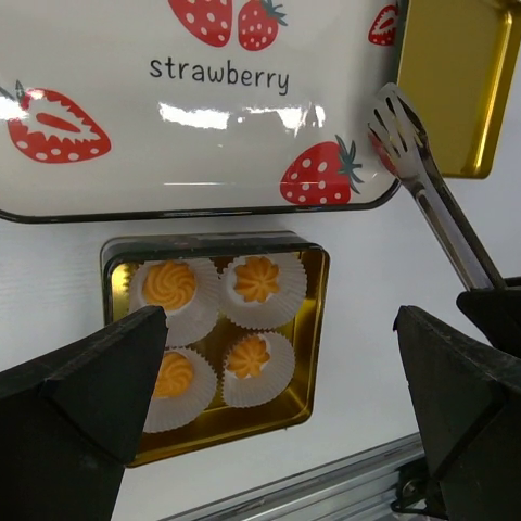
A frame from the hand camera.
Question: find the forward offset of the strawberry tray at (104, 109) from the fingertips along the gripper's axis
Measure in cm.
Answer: 18.2cm from the fingertips.

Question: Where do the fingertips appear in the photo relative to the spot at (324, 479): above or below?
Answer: The fingertips appear above the spot at (324, 479) in the photo.

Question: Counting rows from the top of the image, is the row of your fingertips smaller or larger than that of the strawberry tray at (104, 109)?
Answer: The row number is larger for the fingertips.

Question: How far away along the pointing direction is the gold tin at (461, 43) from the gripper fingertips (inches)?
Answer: Around 13.3in forward.

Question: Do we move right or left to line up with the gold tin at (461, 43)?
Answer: I'd say right.

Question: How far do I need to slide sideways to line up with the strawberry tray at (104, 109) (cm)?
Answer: From here, 12.4cm left.

